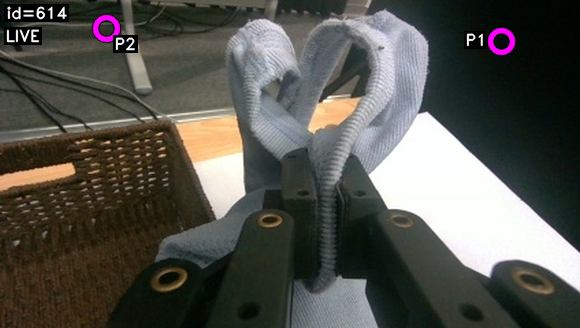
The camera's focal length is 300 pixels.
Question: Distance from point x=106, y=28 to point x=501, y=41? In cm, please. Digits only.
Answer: 182.1

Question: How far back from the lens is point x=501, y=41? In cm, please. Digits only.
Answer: 83.8

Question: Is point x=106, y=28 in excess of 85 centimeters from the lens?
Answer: yes

